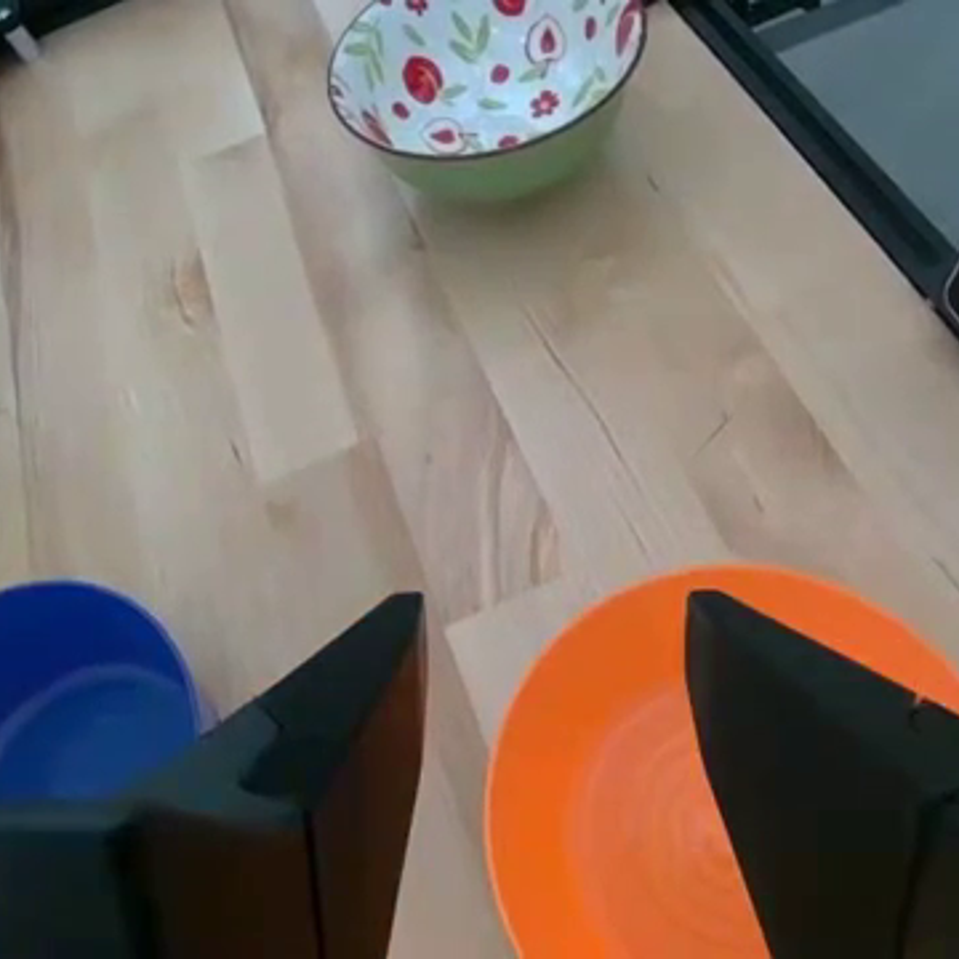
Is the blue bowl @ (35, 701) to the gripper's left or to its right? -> left
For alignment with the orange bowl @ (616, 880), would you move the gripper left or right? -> right
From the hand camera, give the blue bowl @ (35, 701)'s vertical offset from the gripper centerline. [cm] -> 10.9 cm down
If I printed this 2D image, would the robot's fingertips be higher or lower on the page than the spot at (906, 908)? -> higher
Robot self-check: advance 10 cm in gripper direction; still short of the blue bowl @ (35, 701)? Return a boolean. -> true
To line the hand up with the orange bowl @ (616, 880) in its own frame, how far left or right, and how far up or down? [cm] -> 2.5 cm right; 11.9 cm down
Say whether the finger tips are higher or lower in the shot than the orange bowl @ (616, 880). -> higher
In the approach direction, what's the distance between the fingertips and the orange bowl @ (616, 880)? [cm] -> 8.1 cm
